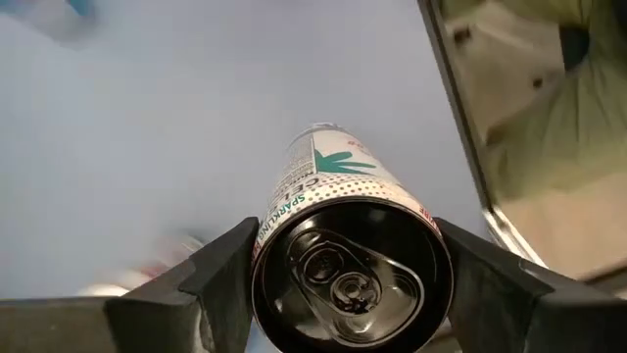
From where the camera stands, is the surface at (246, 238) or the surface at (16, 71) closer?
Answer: The surface at (246, 238).
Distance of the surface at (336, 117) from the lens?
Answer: 32.7 centimetres.
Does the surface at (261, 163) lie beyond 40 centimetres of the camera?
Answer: No.
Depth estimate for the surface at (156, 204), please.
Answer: 31.1 centimetres.
